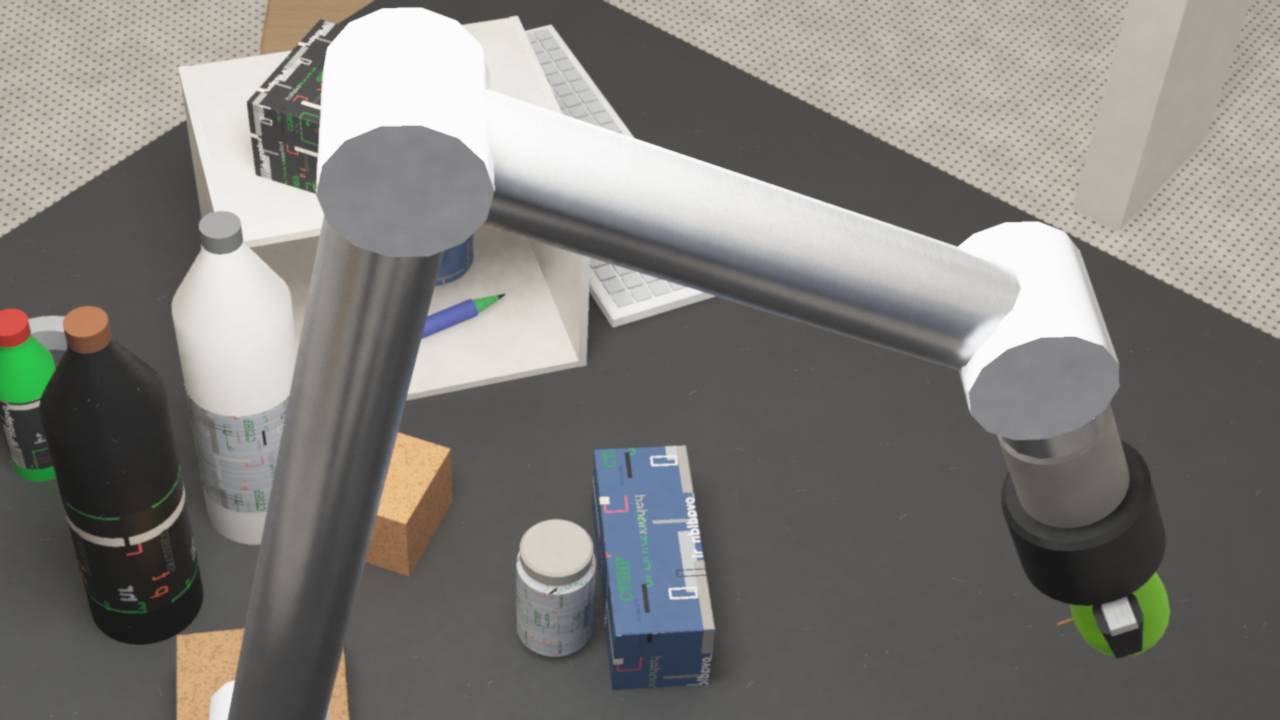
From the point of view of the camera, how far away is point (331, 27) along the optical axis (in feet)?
5.25

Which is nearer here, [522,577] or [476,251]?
[522,577]

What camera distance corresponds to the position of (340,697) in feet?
4.70

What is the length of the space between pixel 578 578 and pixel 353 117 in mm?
688

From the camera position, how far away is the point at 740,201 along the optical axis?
917mm

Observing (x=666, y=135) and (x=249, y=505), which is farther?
(x=666, y=135)

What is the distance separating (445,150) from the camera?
83.6cm

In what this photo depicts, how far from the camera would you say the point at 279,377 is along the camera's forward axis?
4.846ft

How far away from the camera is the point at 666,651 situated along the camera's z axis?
147.9cm

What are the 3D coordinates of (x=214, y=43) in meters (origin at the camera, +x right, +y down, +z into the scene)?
(-0.742, -0.552, 3.399)

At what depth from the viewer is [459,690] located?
150.3 cm

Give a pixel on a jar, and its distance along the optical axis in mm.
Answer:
(555, 588), 1465 mm

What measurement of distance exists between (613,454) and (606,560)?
4.27 inches

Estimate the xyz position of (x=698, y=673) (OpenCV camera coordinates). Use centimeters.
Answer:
(4.5, 24.2, 150.4)

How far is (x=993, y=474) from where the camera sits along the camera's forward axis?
66.28 inches

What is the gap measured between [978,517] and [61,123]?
208.0 cm

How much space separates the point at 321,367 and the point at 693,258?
0.19 m

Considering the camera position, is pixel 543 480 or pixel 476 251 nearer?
pixel 543 480
